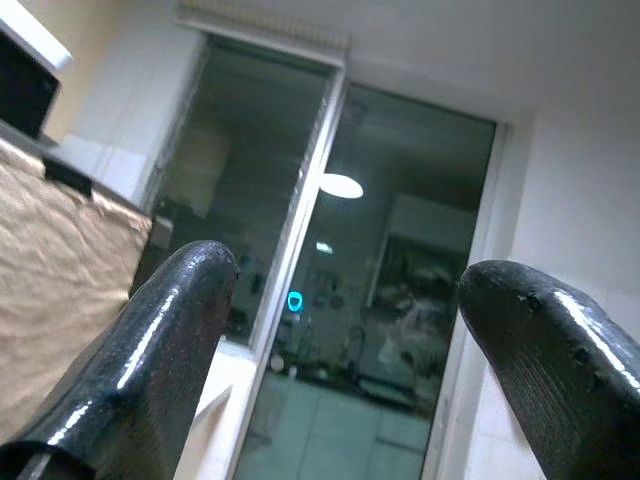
Work out how far the surface at column 512, row 314 is from the camera's viewpoint. In inches, please. Number only. -> 3.1
Work out how far the surface at column 487, row 269 is from the camera's viewpoint. In inches, please. Number only. -> 3.6
Work out how far the surface at column 57, row 271 is from the camera's viewpoint. In inches, please. Number only. -> 14.1
Work out how far the surface at column 282, row 258 is from the camera's viewpoint. In inches, please. Number only. -> 45.8
Work out how far the surface at column 63, row 337 is from the camera's viewpoint. In inches, please. Number only. -> 15.3
Work out how far the surface at column 26, row 273 is from the camera's viewpoint. In inches, please. Number only. -> 12.8
How far does the camera sit from the surface at column 269, row 321? In inches, please. Number only. -> 43.5
dist the surface at column 282, row 258 to the surface at column 512, row 314? In inches, please. Number only. -> 43.1
